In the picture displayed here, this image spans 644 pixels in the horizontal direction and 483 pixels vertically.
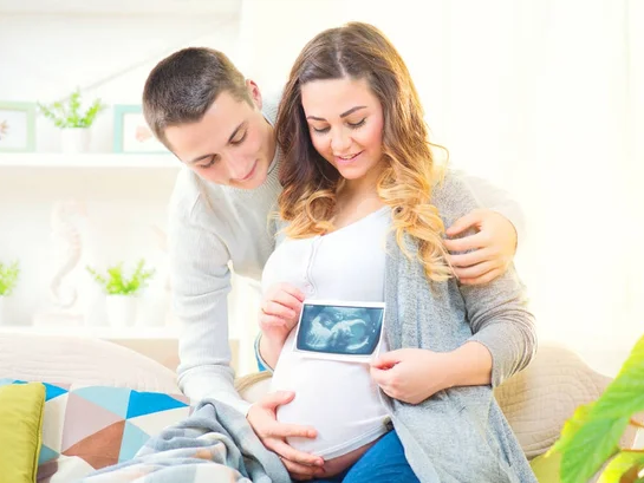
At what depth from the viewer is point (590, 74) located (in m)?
2.30

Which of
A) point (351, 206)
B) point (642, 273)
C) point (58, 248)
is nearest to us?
point (351, 206)

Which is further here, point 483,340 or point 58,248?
point 58,248

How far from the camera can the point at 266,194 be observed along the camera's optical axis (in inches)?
69.3

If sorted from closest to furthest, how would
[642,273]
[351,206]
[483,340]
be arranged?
[483,340]
[351,206]
[642,273]

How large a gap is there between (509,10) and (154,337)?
1483 mm

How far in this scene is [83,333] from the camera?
2.79 m

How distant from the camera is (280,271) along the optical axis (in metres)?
1.58

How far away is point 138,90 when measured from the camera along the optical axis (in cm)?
307

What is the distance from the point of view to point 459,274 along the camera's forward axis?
1442 millimetres

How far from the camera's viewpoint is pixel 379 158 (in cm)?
157

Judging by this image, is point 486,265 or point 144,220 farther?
point 144,220

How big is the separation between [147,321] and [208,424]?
1.52m

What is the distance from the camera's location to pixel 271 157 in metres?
1.68

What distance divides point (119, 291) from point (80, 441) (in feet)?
4.20

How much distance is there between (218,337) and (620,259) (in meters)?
1.11

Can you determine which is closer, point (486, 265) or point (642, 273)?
point (486, 265)

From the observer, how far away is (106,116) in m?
3.03

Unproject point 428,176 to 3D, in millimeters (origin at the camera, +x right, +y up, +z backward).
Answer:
(189, 115, -1526)

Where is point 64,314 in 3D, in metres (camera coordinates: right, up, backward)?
(-0.87, -0.25, -2.91)

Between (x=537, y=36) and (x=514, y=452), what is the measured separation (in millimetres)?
1368

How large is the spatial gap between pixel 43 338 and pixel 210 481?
2.16 ft

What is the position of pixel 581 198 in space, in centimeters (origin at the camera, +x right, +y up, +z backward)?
(70, 11, -231)
